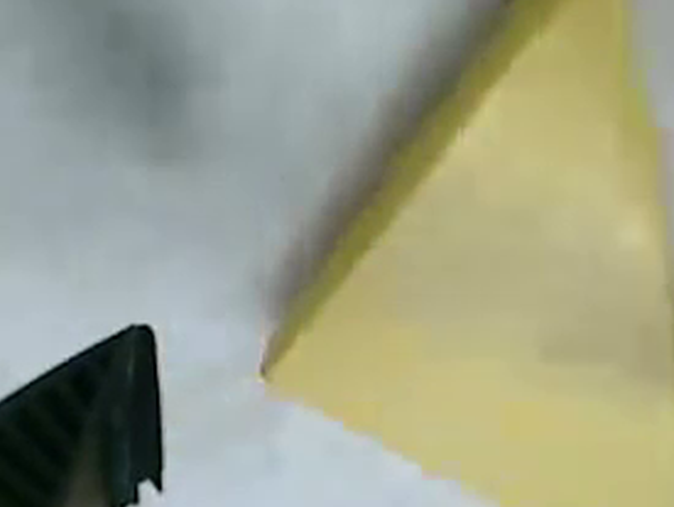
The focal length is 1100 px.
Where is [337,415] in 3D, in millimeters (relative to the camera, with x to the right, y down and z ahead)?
(0, 21, 147)

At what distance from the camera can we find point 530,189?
123 mm

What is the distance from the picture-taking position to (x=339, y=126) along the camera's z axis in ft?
0.42

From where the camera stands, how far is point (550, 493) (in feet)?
0.50

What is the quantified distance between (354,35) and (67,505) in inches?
2.26

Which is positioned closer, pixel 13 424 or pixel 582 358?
pixel 13 424

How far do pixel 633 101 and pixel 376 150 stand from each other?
0.093ft

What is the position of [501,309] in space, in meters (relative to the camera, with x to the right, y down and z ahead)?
(0.019, 0.007, 0.134)

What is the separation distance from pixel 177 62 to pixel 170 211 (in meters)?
0.02

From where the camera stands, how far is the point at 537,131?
119 mm

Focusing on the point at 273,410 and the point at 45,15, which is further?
the point at 273,410

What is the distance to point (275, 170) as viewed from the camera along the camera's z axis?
0.13 m

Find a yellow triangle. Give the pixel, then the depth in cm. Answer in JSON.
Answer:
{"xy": [530, 280], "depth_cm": 13.1}

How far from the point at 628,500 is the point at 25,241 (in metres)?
0.09

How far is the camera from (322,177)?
0.13 meters

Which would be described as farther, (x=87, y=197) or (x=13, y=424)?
(x=87, y=197)

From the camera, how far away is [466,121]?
0.389 feet

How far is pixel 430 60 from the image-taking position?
0.397 ft
